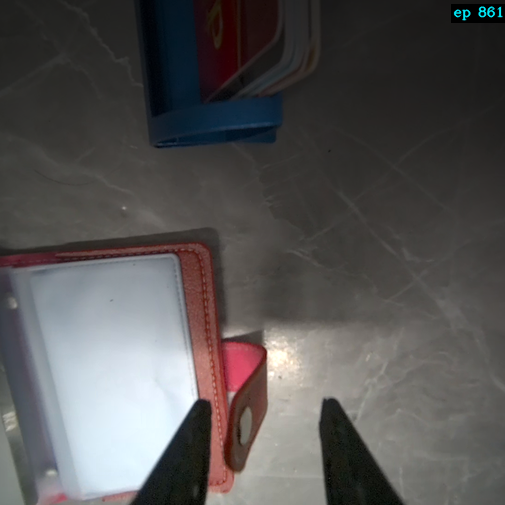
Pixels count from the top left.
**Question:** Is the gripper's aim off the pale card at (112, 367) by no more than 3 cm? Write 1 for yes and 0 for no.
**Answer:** 0

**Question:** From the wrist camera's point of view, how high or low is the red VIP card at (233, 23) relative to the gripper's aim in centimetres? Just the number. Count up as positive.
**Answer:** 9.7

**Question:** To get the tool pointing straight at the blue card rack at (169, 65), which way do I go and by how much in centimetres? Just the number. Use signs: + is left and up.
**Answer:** [2.7, 9.0]

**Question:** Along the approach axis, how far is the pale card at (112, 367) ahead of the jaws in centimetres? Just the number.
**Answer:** 2.8

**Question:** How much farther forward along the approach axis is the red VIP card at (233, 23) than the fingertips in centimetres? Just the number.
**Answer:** 1.9

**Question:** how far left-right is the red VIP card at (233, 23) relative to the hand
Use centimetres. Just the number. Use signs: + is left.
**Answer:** 0.5

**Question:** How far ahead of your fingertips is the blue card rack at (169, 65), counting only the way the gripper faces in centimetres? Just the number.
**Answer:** 4.6

